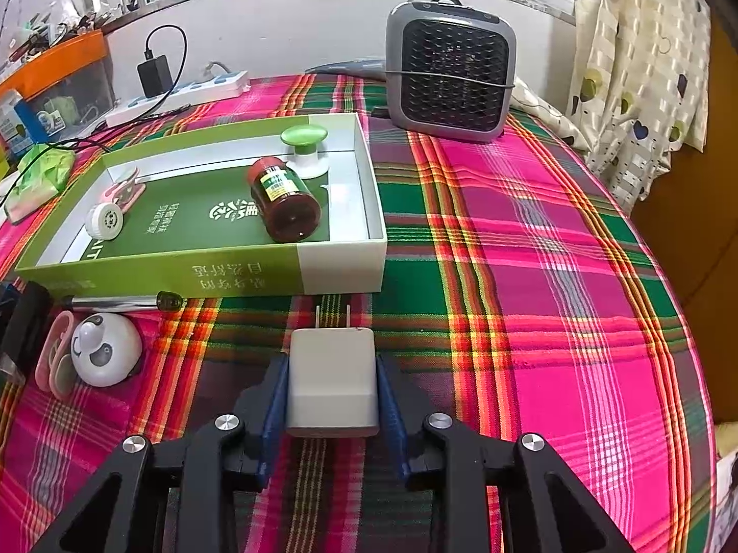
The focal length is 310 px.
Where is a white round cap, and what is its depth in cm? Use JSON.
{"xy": [104, 222], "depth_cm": 17.6}
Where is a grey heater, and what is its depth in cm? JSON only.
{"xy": [450, 71], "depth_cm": 20.5}
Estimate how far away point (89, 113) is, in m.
0.459
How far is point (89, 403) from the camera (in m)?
0.117
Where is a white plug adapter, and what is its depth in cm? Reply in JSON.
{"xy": [333, 382], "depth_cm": 10.5}
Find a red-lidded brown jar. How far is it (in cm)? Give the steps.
Position in the image: (286, 199)
Opposite edges: (258, 209), (307, 187)
Apparent size = √((307 − 258)² + (209 − 187)²) = 54 px
Actual size ≈ 2.8 cm
Distance from the camera = focal length × actual size / apparent size = 310 × 2.8 / 54 = 16.1 cm
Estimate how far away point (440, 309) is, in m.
0.144
